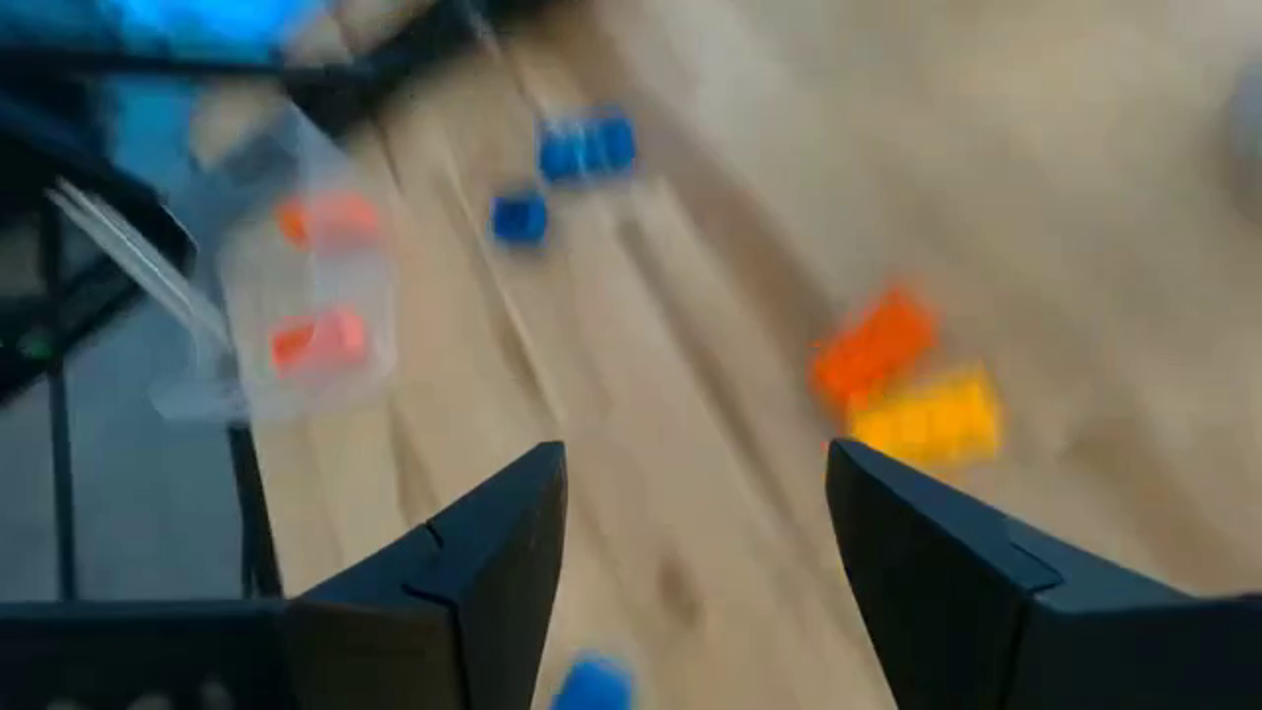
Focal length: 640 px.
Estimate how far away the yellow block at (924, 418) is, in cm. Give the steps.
Real size ≈ 4.0 cm
Edge pixels: (914, 391), (942, 465)
Size in pixels = √((942 − 914)² + (465 − 391)²) = 79 px
Depth = focal length × real size ÷ size in pixels = 640 × 4.0 ÷ 79 = 32.4 cm
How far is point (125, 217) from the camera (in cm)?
49.4
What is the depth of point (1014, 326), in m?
0.318
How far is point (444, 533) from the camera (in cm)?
7.1
